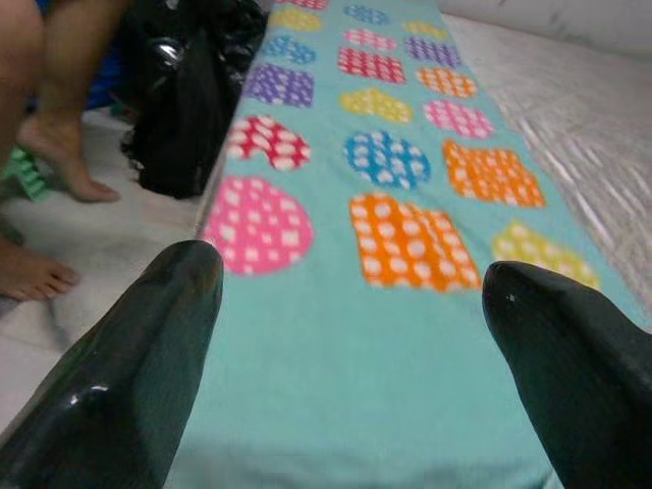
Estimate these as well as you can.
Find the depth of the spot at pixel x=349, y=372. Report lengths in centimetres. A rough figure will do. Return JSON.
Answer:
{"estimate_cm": 32}
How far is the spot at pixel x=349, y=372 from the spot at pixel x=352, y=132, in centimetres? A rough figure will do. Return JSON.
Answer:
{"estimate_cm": 38}
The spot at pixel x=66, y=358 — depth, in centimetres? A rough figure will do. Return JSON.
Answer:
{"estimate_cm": 6}
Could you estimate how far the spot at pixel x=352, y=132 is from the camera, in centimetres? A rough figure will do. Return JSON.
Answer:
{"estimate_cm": 59}
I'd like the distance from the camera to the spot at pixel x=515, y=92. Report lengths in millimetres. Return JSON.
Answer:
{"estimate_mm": 874}
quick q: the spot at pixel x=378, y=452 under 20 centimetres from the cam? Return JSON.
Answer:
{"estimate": false}
